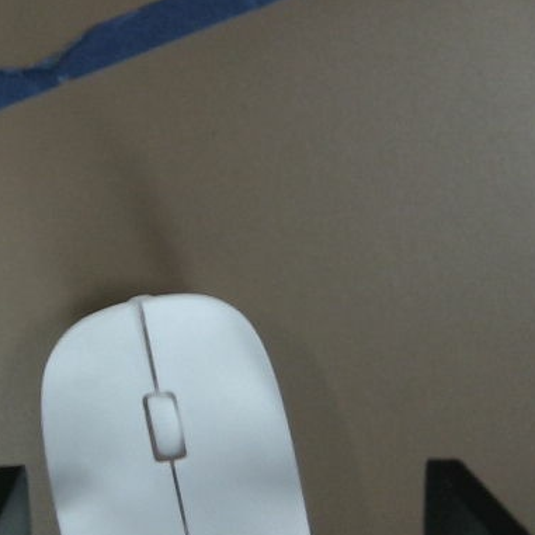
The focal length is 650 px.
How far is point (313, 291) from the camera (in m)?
0.17
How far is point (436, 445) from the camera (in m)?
0.18
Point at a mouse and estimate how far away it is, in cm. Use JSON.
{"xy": [173, 472], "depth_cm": 14.9}
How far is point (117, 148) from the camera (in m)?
0.16
